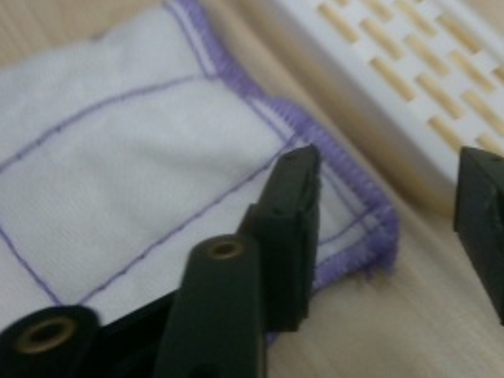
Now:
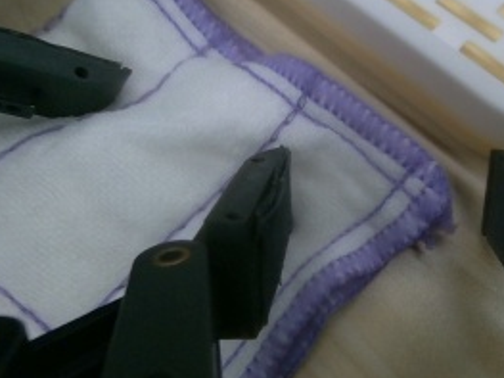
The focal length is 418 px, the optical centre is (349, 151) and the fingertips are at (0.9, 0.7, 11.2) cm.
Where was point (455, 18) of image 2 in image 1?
[427, 95]
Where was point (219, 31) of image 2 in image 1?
[230, 69]
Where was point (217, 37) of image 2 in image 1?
[227, 72]
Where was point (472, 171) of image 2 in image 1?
[423, 220]
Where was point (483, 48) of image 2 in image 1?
[446, 124]
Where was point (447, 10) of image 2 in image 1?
[423, 87]
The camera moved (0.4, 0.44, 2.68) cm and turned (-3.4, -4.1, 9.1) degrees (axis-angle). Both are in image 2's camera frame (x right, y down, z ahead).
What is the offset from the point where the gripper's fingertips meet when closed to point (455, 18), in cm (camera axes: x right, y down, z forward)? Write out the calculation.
Match in image 1: (427, 95)
Lens distortion: small
Corrected for the turn = (427, 95) rotated by (3.4, 4.1, -9.1) degrees = (447, 54)
Shift in y = 54 - 18 = 36 px
Pixels from centre = 54 - 151 = -97 px
Depth = (focal length × move down - pixels from centre × move ahead) / shift = (418 × 0.44 - (-97) × 2.68) / 36 = (183.92 - (-259.96)) / 36 = 443.88 / 36 = 12.3 cm
Right of the camera = (x - centre x) × depth / focal length = (455 - 349) × 12.3 / 418 = 3.1 cm
Down from the camera = (y - centre y) × depth / focal length = (18 - 151) × 12.3 / 418 = -3.9 cm
From the fingertips = (right, down, depth) - fingertips = (3.1, -3.9, 12.3) - (0.9, 0.7, 11.2) = (2.2, -4.6, 1.1) cm
Is that point where the fingertips would close? no
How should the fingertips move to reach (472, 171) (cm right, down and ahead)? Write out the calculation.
Match in image 1: (423, 220)
Lens distortion: small, but the shift is too small to rely on once the turn is undone
Estimated depth ≈ 11.9 cm
Right of the camera = (x - centre x) × depth / focal length = (472 - 349) × 11.9 / 418 = 3.5 cm
Down from the camera = (y - centre y) × depth / focal length = (171 - 151) × 11.9 / 418 = 0.6 cm
From the fingertips = (right, down, depth) - fingertips = (3.5, 0.6, 11.9) - (0.9, 0.7, 11.2) = (2.6, -0.1, 0.7) cm
Is that point where the fingertips would close? maybe
